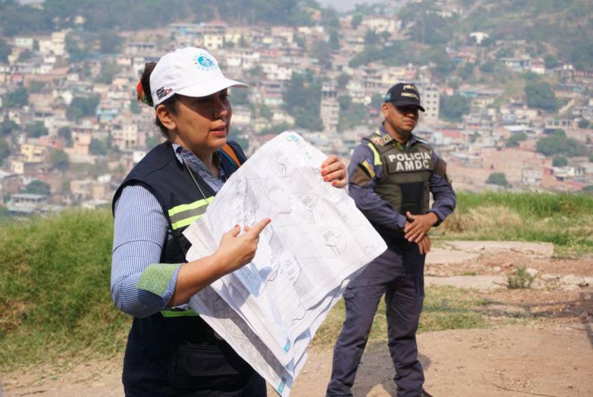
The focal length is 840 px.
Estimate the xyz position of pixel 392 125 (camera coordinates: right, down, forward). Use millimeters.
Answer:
(489, -371, 4258)

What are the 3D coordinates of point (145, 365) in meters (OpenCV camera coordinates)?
(-0.40, 0.45, 2.23)

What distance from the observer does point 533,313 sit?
5980 millimetres

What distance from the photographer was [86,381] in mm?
4961

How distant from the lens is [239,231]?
1.91 metres

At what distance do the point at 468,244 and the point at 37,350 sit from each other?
16.6ft

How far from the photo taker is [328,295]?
2.19 metres

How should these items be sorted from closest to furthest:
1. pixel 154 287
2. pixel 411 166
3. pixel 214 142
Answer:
pixel 154 287
pixel 214 142
pixel 411 166

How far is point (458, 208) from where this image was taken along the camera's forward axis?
1098cm

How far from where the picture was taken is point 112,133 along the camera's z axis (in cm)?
6103

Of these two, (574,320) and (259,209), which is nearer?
(259,209)

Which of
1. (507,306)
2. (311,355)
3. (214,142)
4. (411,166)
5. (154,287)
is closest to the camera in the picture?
(154,287)

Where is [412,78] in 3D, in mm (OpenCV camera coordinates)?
(10861, -11245, 78375)

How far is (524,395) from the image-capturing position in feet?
14.0

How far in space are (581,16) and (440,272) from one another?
74254 mm

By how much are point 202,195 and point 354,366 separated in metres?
2.02

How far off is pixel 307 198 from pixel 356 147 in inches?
78.6

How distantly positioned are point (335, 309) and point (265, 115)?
65.1m

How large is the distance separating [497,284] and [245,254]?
5.45m

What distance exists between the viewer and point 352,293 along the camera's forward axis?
4027 mm

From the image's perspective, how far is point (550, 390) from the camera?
4301 mm

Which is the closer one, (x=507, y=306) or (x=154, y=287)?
(x=154, y=287)

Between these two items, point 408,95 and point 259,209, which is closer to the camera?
point 259,209
